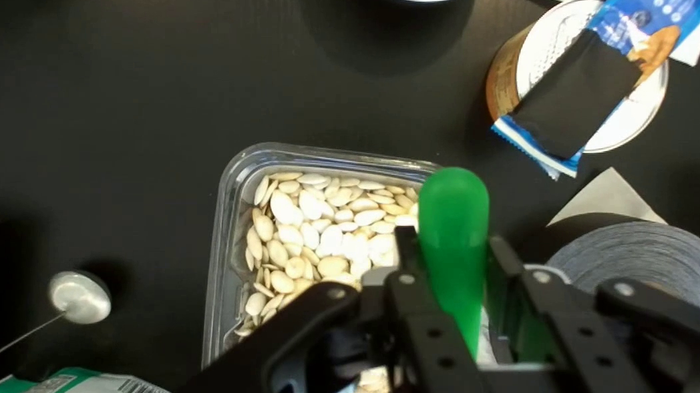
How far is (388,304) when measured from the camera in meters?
0.121

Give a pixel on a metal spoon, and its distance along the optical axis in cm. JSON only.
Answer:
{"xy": [80, 298], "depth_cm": 31.5}

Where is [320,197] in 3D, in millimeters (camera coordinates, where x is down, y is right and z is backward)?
(0, -18, -300)

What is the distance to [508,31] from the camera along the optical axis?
32.8 centimetres

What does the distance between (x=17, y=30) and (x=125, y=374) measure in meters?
0.242

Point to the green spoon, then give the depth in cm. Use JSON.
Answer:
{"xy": [453, 226], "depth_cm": 14.7}

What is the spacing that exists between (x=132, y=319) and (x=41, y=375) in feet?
0.245

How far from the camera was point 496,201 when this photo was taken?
341 mm

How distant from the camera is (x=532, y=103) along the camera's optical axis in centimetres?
26.2

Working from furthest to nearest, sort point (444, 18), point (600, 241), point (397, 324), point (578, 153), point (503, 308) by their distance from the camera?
point (444, 18) > point (600, 241) > point (578, 153) > point (503, 308) > point (397, 324)

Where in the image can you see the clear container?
(218,259)

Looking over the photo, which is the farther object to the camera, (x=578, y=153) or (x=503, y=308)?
(x=578, y=153)

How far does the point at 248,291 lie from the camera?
0.297m

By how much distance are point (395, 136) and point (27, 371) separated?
12.00 inches

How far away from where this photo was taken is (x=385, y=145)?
335 mm

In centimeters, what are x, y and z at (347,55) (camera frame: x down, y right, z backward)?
(-9.4, -0.1, -32.7)

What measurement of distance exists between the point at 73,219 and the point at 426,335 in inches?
12.38

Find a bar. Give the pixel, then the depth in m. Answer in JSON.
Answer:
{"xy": [572, 92], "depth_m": 0.260}

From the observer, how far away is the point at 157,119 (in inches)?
12.99

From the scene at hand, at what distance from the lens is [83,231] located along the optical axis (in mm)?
338

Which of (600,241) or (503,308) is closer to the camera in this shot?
(503,308)
